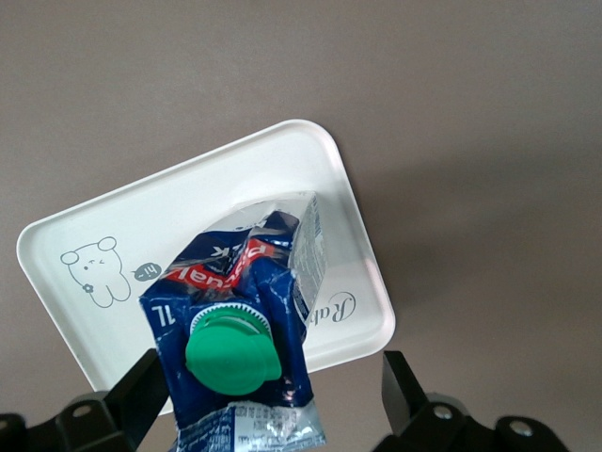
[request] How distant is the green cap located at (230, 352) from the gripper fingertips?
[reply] 1.7 in
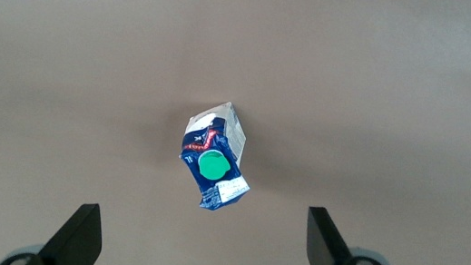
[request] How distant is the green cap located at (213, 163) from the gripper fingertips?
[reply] 9.0 in
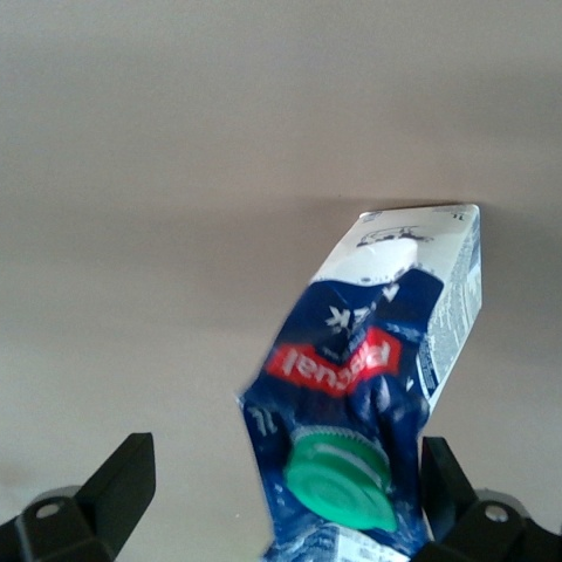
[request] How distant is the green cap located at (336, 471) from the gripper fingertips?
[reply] 1.1 in
